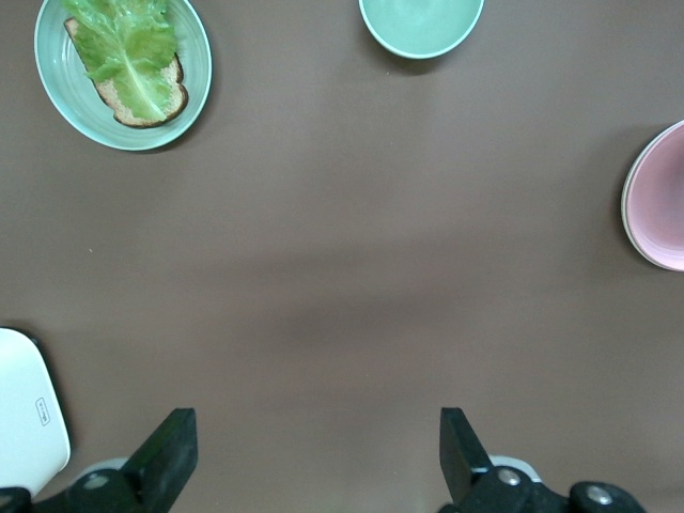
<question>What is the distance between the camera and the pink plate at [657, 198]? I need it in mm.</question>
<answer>About 524 mm</answer>
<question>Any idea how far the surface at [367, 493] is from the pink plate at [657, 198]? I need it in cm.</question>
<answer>About 58.3 cm</answer>
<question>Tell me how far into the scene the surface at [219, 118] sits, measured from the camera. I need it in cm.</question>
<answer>About 51.0 cm</answer>
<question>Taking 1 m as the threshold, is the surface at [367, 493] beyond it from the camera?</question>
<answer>Nope</answer>
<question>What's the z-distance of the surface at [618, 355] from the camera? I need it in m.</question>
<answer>About 0.588 m</answer>
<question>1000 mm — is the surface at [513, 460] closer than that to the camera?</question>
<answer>Yep</answer>
